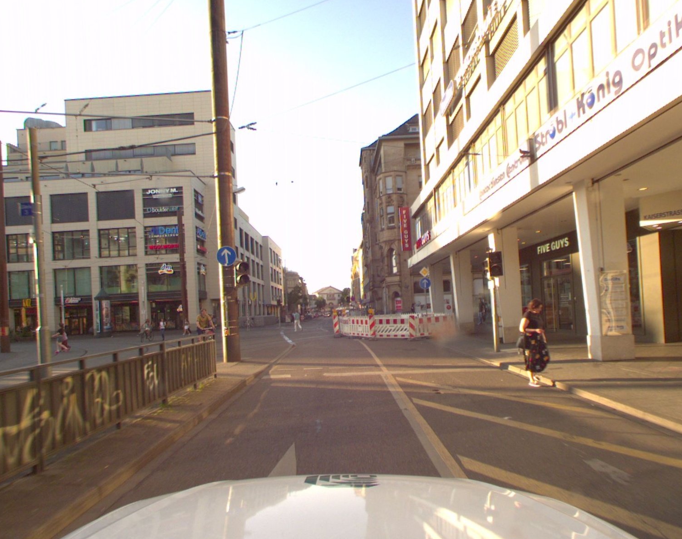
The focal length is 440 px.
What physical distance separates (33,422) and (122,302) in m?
52.5

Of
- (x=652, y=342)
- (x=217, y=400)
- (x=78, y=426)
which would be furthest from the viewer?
(x=652, y=342)

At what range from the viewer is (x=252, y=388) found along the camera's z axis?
8.62m

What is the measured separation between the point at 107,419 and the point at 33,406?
130 centimetres

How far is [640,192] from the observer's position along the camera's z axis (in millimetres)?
12009

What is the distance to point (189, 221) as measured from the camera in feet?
171

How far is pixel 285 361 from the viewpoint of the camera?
13.3m

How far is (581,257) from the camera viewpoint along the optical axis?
10.6 metres

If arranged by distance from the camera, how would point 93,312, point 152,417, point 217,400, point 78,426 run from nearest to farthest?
1. point 78,426
2. point 152,417
3. point 217,400
4. point 93,312

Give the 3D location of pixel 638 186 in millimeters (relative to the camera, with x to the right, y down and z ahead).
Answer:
(7393, -2014, 11348)

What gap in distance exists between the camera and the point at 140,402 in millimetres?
5824

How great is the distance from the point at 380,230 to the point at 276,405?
46744 mm

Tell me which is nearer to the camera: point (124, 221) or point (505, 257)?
point (505, 257)

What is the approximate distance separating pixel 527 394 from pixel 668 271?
8550 mm

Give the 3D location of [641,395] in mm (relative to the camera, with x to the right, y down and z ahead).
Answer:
(4472, 1870, 6550)

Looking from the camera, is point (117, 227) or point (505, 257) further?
point (117, 227)

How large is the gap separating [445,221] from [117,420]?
57.5 feet

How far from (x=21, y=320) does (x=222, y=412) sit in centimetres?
5568

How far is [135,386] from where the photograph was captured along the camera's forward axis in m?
5.73

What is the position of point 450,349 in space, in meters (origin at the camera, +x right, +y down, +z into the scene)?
(3.79, 2.80, 15.37)

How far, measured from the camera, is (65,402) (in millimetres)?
4259

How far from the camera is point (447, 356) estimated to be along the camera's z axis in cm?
1303

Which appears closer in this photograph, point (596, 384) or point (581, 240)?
point (596, 384)
